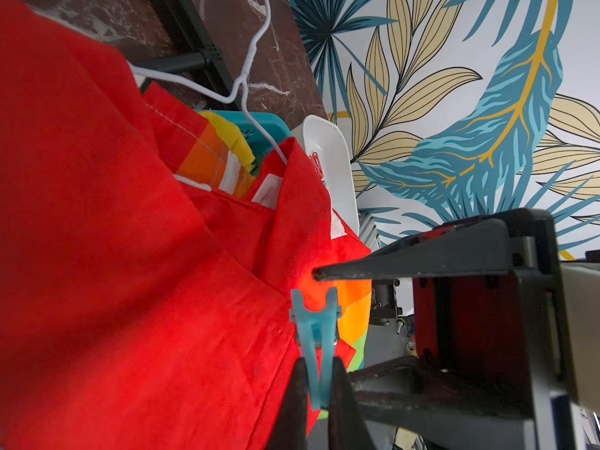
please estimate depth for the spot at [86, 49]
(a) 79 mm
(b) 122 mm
b
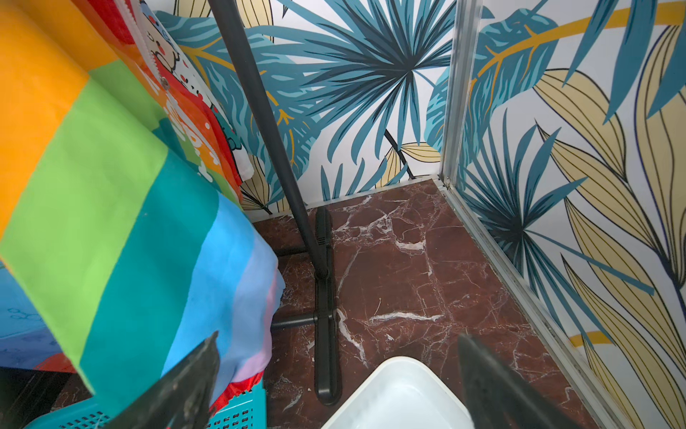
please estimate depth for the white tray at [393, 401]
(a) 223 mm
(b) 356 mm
b
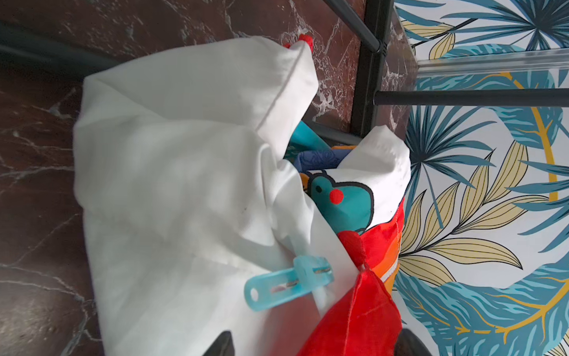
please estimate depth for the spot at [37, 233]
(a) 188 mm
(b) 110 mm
a
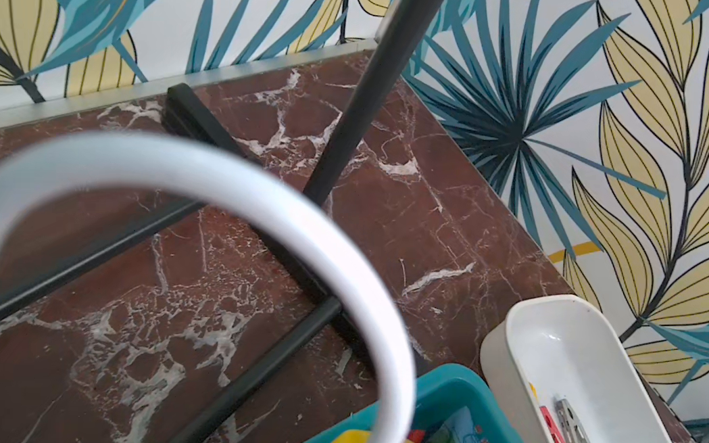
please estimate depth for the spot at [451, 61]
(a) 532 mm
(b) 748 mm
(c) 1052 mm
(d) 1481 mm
b
